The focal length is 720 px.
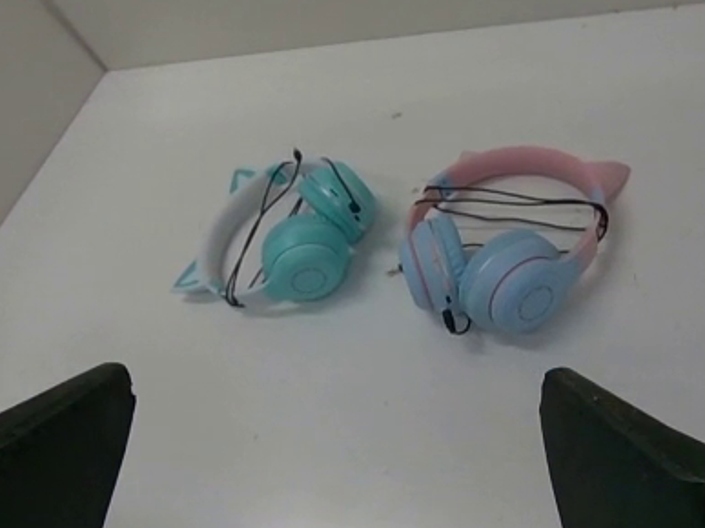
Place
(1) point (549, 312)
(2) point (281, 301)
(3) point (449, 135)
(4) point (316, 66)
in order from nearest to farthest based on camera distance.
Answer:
1. (1) point (549, 312)
2. (2) point (281, 301)
3. (3) point (449, 135)
4. (4) point (316, 66)

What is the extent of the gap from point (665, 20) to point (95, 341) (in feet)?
2.34

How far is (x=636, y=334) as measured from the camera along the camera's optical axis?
22.27 inches

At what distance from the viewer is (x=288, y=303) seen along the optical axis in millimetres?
727

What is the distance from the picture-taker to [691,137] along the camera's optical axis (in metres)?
0.66

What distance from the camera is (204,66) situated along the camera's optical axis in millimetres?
1069

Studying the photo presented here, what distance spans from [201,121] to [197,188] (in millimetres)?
135

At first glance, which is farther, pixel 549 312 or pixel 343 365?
pixel 343 365

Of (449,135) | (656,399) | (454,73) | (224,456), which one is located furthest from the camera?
(454,73)

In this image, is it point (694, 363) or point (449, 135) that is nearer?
point (694, 363)

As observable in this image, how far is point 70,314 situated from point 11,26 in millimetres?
480

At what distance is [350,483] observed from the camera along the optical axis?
58.3cm

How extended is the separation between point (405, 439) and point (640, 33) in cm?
50.3

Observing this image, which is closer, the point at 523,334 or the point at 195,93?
the point at 523,334

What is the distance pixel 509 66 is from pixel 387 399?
419 millimetres

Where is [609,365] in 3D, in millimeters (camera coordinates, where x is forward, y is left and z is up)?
(559, -203, -80)

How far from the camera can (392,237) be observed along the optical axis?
2.384ft

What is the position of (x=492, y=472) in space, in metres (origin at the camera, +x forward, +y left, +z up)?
(0.543, -0.108, -0.161)

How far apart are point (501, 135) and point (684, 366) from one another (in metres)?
0.32

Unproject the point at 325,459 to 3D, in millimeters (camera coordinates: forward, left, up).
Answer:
(605, 23, -167)

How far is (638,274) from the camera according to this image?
1.958 feet

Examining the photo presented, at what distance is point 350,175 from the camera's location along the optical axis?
703mm

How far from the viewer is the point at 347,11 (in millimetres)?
923
